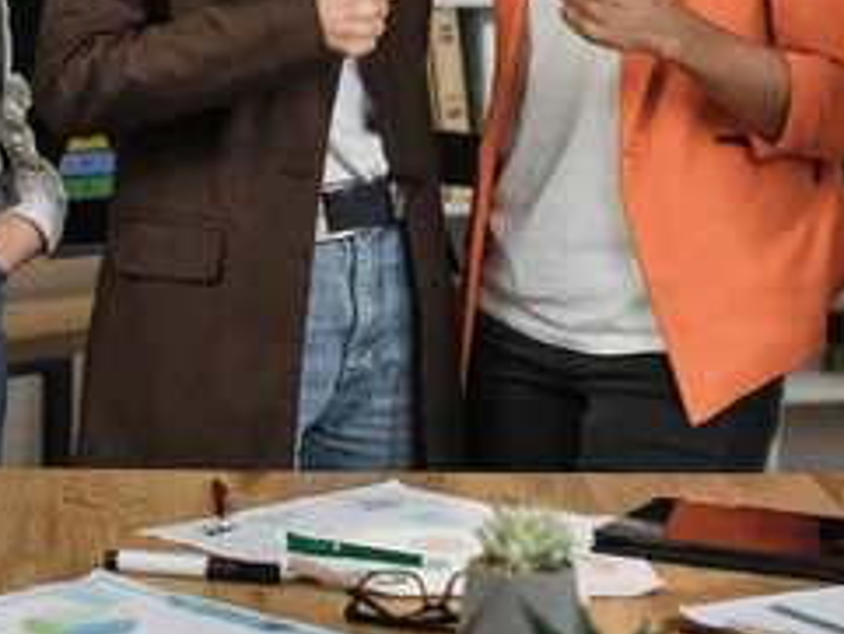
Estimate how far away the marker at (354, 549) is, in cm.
183.2
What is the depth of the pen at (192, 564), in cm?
182.4
